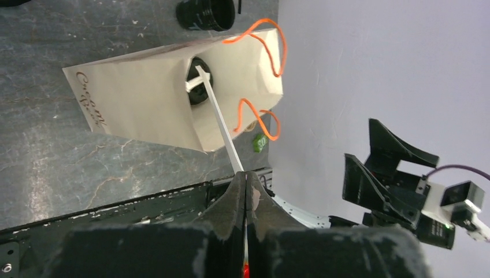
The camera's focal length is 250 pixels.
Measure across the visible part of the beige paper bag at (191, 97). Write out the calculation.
Actual size ≈ 33.5 cm
Edge pixels: (85, 116), (281, 82)
Size in pixels = √((281 − 85)² + (116 − 82)²) = 199 px
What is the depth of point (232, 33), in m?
0.739
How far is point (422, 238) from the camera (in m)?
0.380
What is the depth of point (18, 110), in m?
0.348
